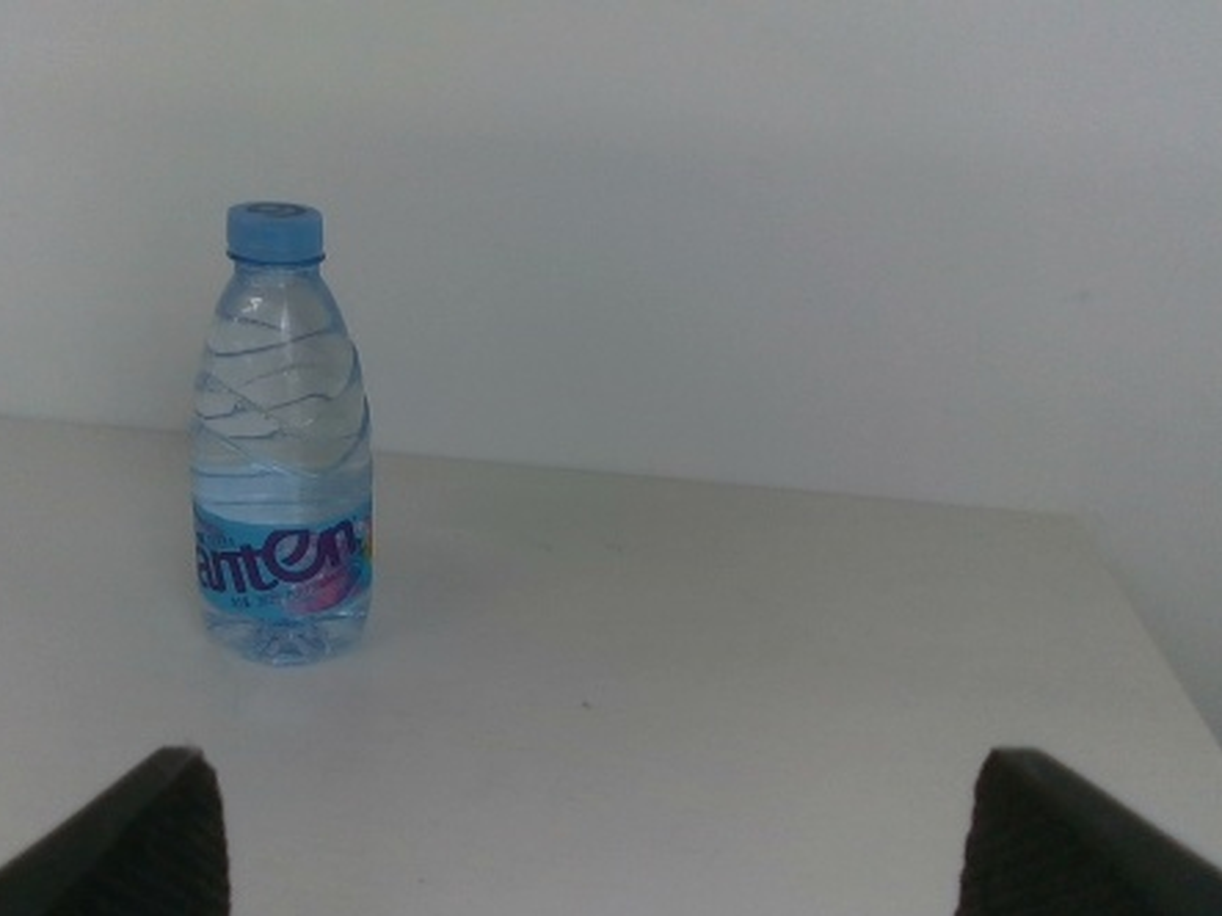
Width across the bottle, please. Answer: 64 mm.
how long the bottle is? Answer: 171 mm.
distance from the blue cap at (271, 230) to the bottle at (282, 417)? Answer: 65 mm.
